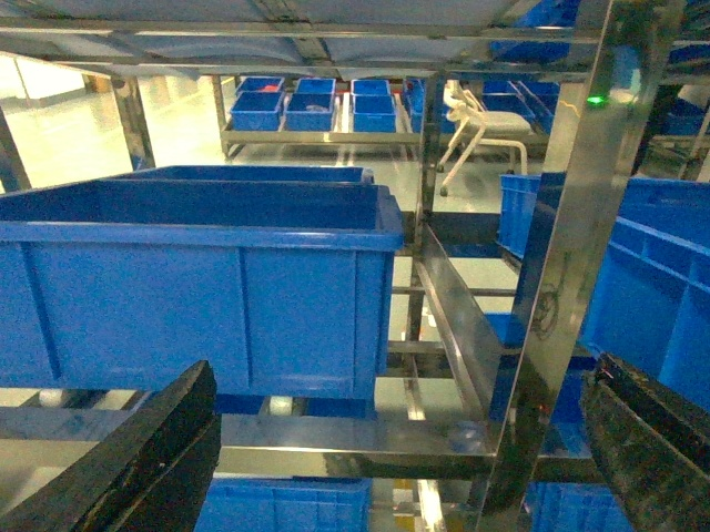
Along the gripper's pointing direction, the dark blue crate near (x=159, y=276) lies ahead of the fingertips by 265 millimeters.
The horizontal offset in the image from the tool tip to the dark blue crate near (x=159, y=276) is 189 millimeters to the left.
